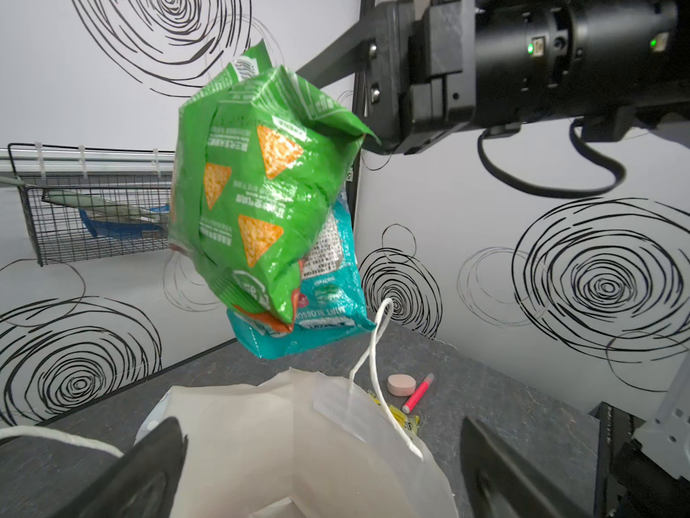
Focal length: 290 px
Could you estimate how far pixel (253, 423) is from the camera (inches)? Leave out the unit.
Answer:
11.3
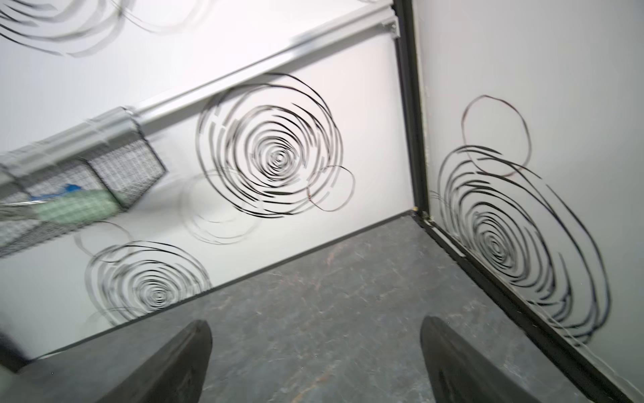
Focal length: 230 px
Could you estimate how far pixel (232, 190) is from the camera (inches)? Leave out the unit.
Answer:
21.3
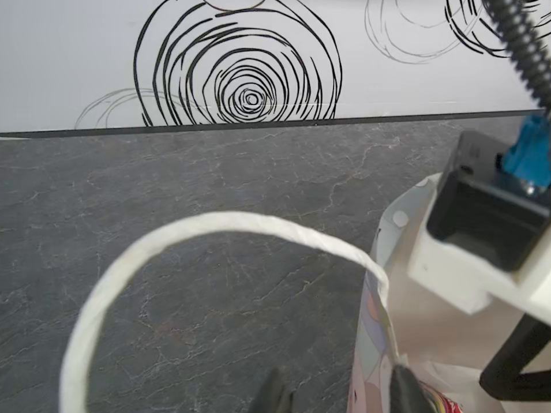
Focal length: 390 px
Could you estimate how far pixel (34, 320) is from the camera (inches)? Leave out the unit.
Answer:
16.3
